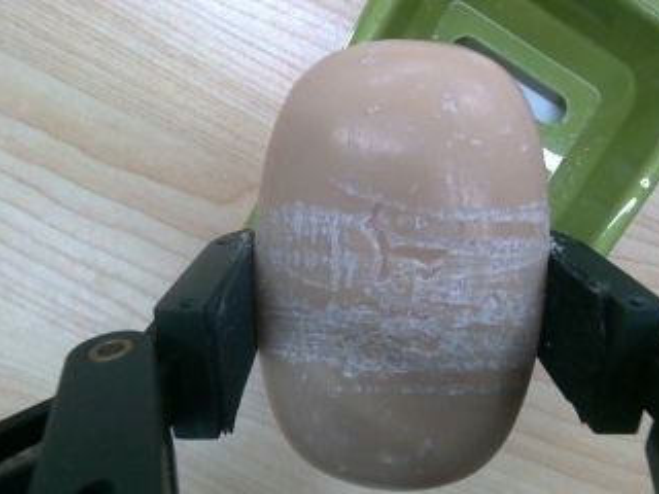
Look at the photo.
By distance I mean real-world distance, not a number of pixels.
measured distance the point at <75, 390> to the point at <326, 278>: 3.7 cm
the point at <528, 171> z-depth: 7.1 cm
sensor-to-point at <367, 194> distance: 6.9 cm
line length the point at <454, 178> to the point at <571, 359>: 3.9 cm
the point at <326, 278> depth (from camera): 7.4 cm
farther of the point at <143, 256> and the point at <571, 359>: the point at <143, 256>
